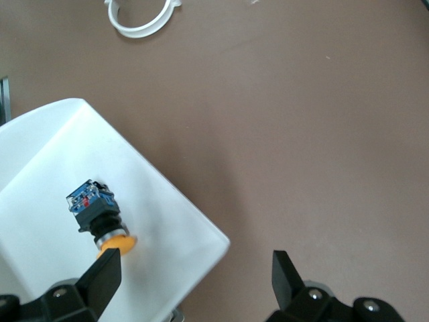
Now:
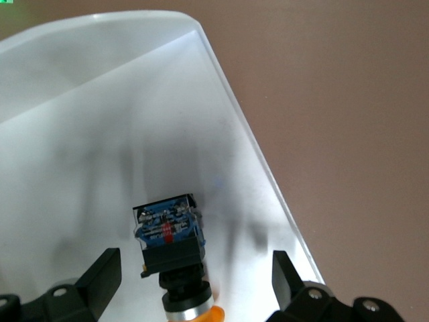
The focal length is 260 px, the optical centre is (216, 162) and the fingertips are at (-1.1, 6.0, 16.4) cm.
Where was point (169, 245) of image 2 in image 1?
[87, 207]
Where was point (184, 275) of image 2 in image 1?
[100, 219]
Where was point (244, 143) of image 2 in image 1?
[125, 147]
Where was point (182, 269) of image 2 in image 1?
[97, 217]
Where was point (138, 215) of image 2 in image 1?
[69, 200]
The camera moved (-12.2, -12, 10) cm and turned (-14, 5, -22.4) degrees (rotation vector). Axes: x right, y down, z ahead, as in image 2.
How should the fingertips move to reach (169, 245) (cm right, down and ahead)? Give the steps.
Same point in image 1: (87, 207)
Lens distortion: small
Corrected for the turn = (87, 207) rotated by (14, -5, 22.4) degrees = (61, 85)
Shift in y = 85 − 245 = -160 px
Pixels from centre = 85 − 162 = -77 px
Depth = (focal length × move down − pixels from centre × move ahead) / shift = (260 × (-12) − (-77) × 10) / (-160) = (-3120 − (-770)) / (-160) = -2350 / (-160) = 14.7 cm
Right of the camera = (x − centre x) × depth / focal length = (169 − 216) × 14.7 / 260 = -2.7 cm
Down from the camera = (y − centre y) × depth / focal length = (245 − 162) × 14.7 / 260 = 4.7 cm
Offset = (right, down, depth) − fingertips = (-2.7, 4.7, 14.7) − (-1.1, 6.0, 16.4) = (-1.6, -1.3, -1.7) cm
Would closing now pinch that exact spot? maybe
